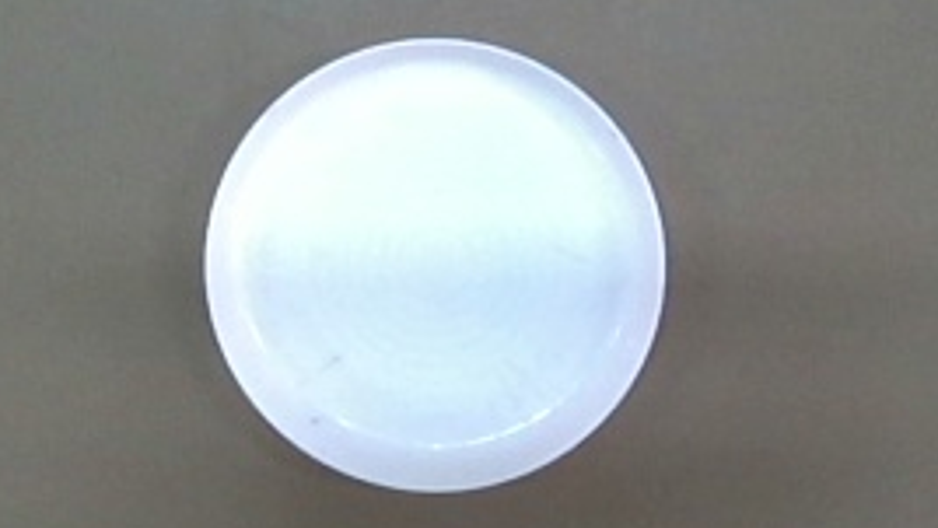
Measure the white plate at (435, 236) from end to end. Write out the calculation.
Actual size: about 18.3 cm
Edge pixels: (208, 265), (663, 265)
Size in the image = 663 - 208 = 455 px
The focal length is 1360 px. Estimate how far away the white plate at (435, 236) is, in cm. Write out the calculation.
Depth = focal length * actual size / size in the image = 1360 * 18.3 / 455 = 54.7 cm
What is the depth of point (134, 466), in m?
0.57
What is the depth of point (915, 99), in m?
0.55
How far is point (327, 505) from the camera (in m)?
0.58
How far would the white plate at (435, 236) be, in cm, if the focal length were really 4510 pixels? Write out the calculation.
Depth = focal length * actual size / size in the image = 4510 * 18.3 / 455 = 181.4 cm
